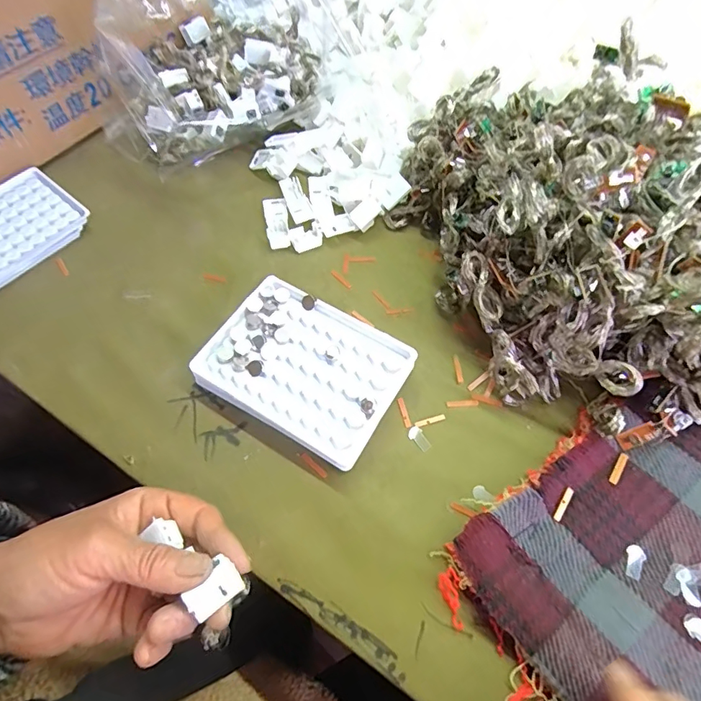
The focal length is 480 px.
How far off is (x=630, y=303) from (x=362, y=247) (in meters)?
0.211

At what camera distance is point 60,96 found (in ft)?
1.420

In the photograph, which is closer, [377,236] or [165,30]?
[377,236]

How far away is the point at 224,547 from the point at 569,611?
18.7cm

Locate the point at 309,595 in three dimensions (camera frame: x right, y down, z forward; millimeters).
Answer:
(-24, 141, 276)

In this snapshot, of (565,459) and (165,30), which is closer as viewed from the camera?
(565,459)

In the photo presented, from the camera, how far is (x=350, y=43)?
52.5cm

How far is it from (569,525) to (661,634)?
0.065 m

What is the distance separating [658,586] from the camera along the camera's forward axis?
26.1 cm

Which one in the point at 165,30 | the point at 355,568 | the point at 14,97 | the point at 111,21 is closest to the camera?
the point at 355,568

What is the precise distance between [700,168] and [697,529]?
0.691 feet

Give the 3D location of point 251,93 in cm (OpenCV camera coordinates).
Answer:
(-9.3, -24.0, 44.7)

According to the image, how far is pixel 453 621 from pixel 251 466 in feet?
0.496

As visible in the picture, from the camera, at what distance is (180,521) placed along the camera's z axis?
0.879 feet

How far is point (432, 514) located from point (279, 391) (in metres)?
0.126

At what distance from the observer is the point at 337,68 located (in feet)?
1.629

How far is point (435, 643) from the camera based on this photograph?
26.3 cm

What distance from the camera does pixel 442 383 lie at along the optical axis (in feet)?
1.122

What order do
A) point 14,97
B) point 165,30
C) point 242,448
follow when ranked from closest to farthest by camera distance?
point 242,448 < point 14,97 < point 165,30

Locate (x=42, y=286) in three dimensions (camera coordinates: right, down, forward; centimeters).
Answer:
(-25.7, -5.4, 39.9)

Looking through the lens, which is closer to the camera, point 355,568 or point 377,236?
point 355,568

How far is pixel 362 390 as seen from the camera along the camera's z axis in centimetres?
32.0

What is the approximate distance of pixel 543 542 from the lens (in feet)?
0.897
